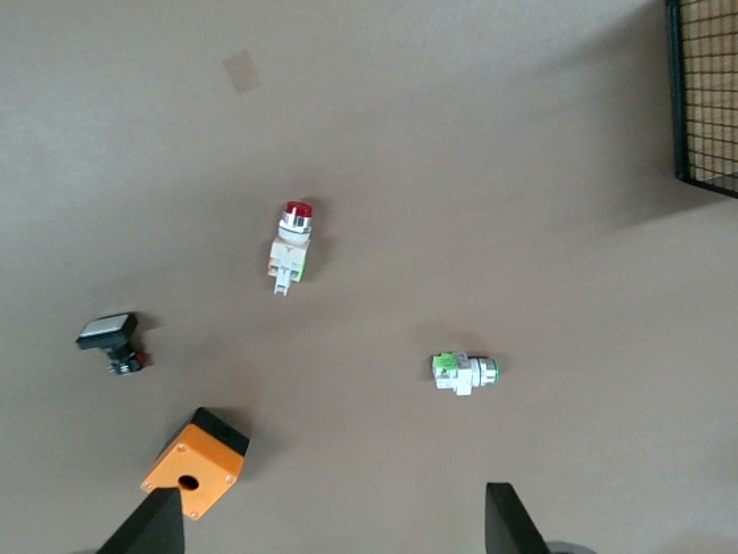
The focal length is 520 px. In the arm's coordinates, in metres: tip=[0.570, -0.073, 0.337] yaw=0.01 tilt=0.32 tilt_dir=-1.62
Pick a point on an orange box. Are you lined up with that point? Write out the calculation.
Orange box: at (195, 464)
Spot straight below the gripper: (364, 221)
Offset right in the image ≈ -0.174 m
Offset up in the image ≈ -0.229 m
Image right, in the arm's axes = (cos(yaw), sin(yaw)) = (cos(0.01), sin(0.01)) = (1.000, 0.010)
Image up, in the arm's axes = (-sin(yaw), cos(yaw)) = (-0.010, 1.000)
Move = offset right × image right + offset up × image up = -0.174 × (1.000, 0.010) + (-0.229) × (-0.010, 1.000) = (-0.172, -0.231) m
New position = tip + move = (0.570, -0.073) + (-0.172, -0.231) = (0.398, -0.304) m
Distance to move = √((-0.172)² + (-0.231)²) = 0.288 m
Lined up (within 0.02 m)? 0.288 ≥ 0.02, so no
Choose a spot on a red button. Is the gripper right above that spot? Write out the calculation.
Red button: at (290, 244)
Spot straight below the gripper: (364, 221)
Offset right in the image ≈ -0.065 m
Offset up in the image ≈ -0.012 m
Image right, in the arm's axes = (cos(yaw), sin(yaw)) = (cos(0.01), sin(0.01)) = (1.000, 0.010)
Image up, in the arm's axes = (-sin(yaw), cos(yaw)) = (-0.010, 1.000)
Move = offset right × image right + offset up × image up = -0.065 × (1.000, 0.010) + (-0.012) × (-0.010, 1.000) = (-0.065, -0.013) m
New position = tip + move = (0.570, -0.073) + (-0.065, -0.013) = (0.505, -0.086) m
Distance to move = √((-0.065)² + (-0.013)²) = 0.066 m
Lined up (within 0.02 m)? 0.066 ≥ 0.02, so no
